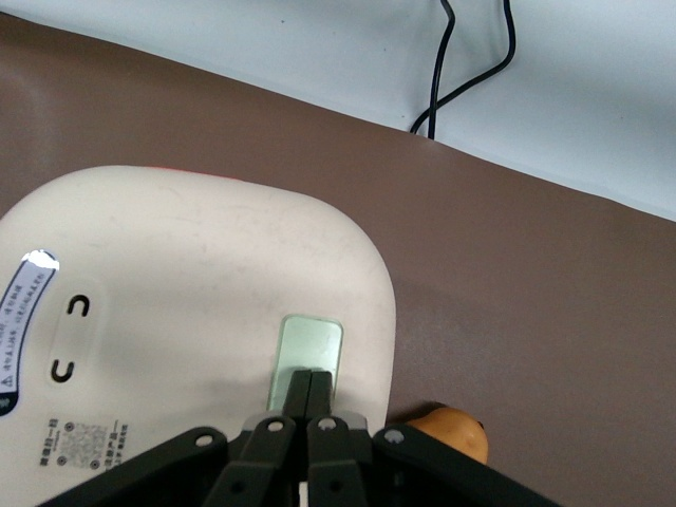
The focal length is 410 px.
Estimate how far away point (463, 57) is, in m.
0.38
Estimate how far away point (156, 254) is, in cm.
17.6
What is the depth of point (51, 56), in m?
0.34
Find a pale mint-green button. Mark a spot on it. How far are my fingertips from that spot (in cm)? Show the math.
Where the fingertips would meet: pixel (317, 394), depth ≈ 15.5 cm
Pale mint-green button: pixel (312, 346), depth ≈ 17.1 cm
Ahead = object depth - fingertip depth = 17.1 - 15.5 = 1.6 cm
Right of the fingertips ≈ -0.3 cm
Down from the fingertips ≈ -1.4 cm
Distance = sqrt(ahead^2 + right^2 + down^2) = sqrt(1.6^2 + (-0.3)^2 + (-1.4)^2) = 2.1 cm
